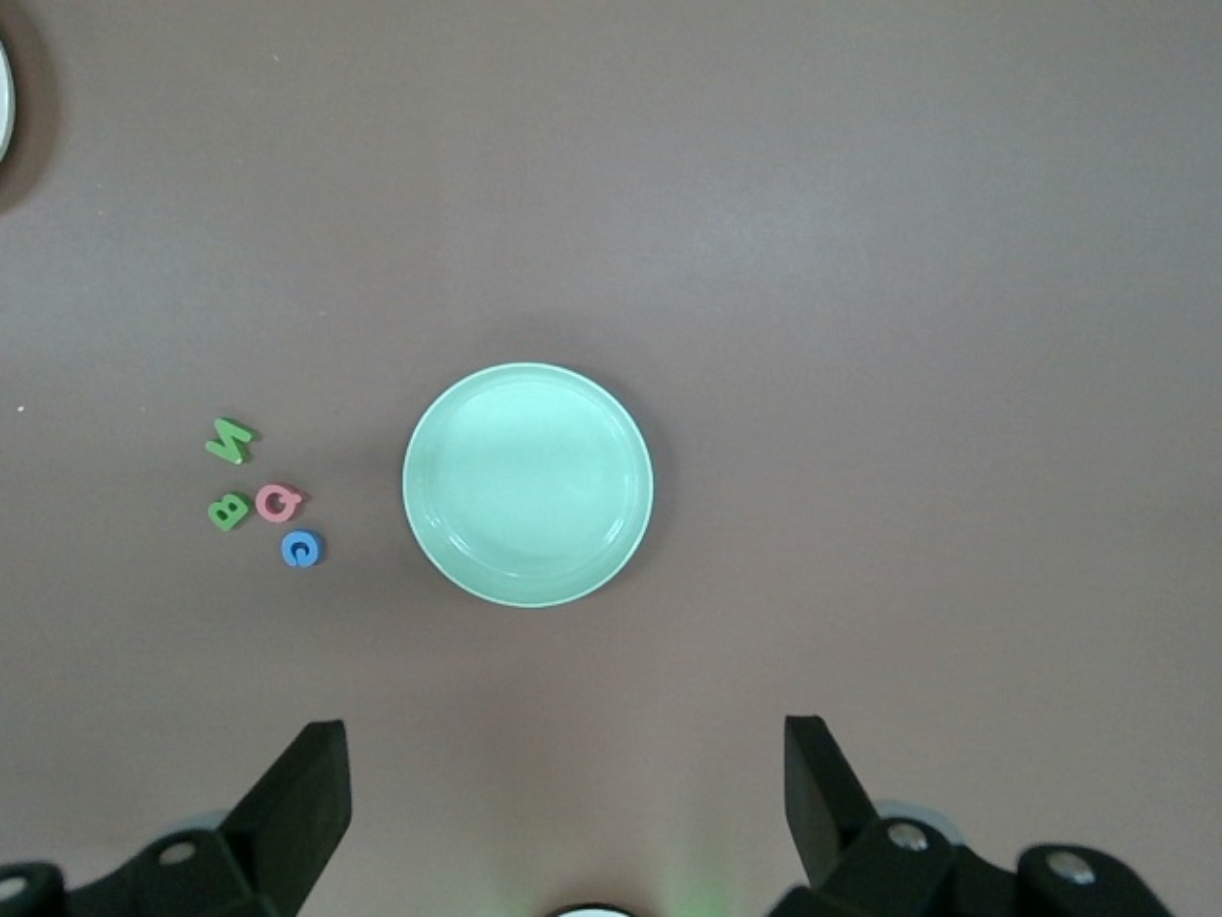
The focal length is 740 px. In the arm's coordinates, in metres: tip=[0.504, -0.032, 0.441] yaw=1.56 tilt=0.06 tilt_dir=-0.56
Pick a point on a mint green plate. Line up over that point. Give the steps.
Mint green plate: at (527, 472)
Where the gripper would land: (614, 443)
Error right in the picture ≈ -0.072 m
Error up in the picture ≈ -0.025 m
Picture right, in the arm's axes = (cos(yaw), sin(yaw)) = (cos(1.56), sin(1.56)) = (0.011, 1.000)
Picture up, in the arm's axes = (-sin(yaw), cos(yaw)) = (-1.000, 0.011)
Move = error right · picture right + error up · picture up = -0.072 · (0.011, 1.000) + (-0.025) · (-1.000, 0.011) = (0.024, -0.072) m
Target = tip + move = (0.504, -0.032) + (0.024, -0.072) = (0.528, -0.104) m
Length of the move = √(0.024² + (-0.072)²) = 0.076 m
Lined up to begin with (within 0.02 m)? 0.076 ≥ 0.02, so no
